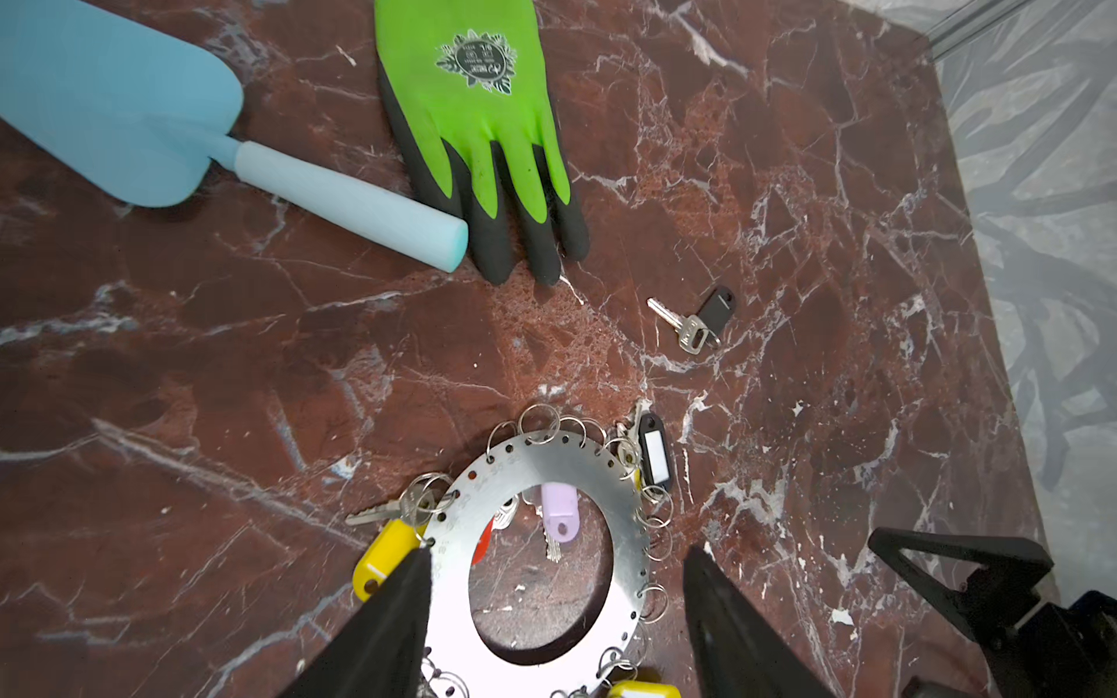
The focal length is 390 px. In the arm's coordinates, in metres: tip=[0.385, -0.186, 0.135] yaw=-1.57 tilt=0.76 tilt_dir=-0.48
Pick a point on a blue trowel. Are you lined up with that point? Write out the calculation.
Blue trowel: at (121, 102)
Where the gripper would land if lowered vertically: (460, 498)
Offset right in the image ≈ -0.144 m
Offset up in the image ≈ 0.155 m
Image right, in the arm's axes = (cos(yaw), sin(yaw)) = (cos(-1.57), sin(-1.57)) = (0.001, -1.000)
Image up, in the arm's axes = (-sin(yaw), cos(yaw)) = (1.000, 0.001)
Move = offset right × image right + offset up × image up = -0.144 × (0.001, -1.000) + 0.155 × (1.000, 0.001) = (0.155, 0.144) m
New position = tip + move = (0.385, -0.186) + (0.155, 0.144) = (0.540, -0.042) m
Distance to move = √(0.155² + 0.144²) = 0.212 m
Lined up (within 0.02 m)? 0.212 ≥ 0.02, so no
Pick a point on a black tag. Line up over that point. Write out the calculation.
Black tag: at (717, 307)
Where the gripper would land if lowered vertically: (460, 498)
Offset right in the image ≈ 0.190 m
Offset up in the image ≈ 0.115 m
Image right, in the arm's axes = (cos(yaw), sin(yaw)) = (cos(-1.57), sin(-1.57)) = (0.001, -1.000)
Image up, in the arm's axes = (-sin(yaw), cos(yaw)) = (1.000, 0.001)
Move = offset right × image right + offset up × image up = 0.190 × (0.001, -1.000) + 0.115 × (1.000, 0.001) = (0.115, -0.190) m
New position = tip + move = (0.385, -0.186) + (0.115, -0.190) = (0.500, -0.376) m
Distance to move = √(0.115² + (-0.190)²) = 0.222 m
Lined up already (within 0.02 m)? 0.222 ≥ 0.02, so no
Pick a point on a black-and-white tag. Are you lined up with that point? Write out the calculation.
Black-and-white tag: at (655, 455)
Where the gripper would land if lowered vertically: (460, 498)
Offset right in the image ≈ 0.127 m
Offset up in the image ≈ 0.015 m
Image right, in the arm's axes = (cos(yaw), sin(yaw)) = (cos(-1.57), sin(-1.57)) = (0.001, -1.000)
Image up, in the arm's axes = (-sin(yaw), cos(yaw)) = (1.000, 0.001)
Move = offset right × image right + offset up × image up = 0.127 × (0.001, -1.000) + 0.015 × (1.000, 0.001) = (0.015, -0.127) m
New position = tip + move = (0.385, -0.186) + (0.015, -0.127) = (0.400, -0.313) m
Distance to move = √(0.015² + (-0.127)²) = 0.128 m
Lined up (within 0.02 m)? 0.128 ≥ 0.02, so no
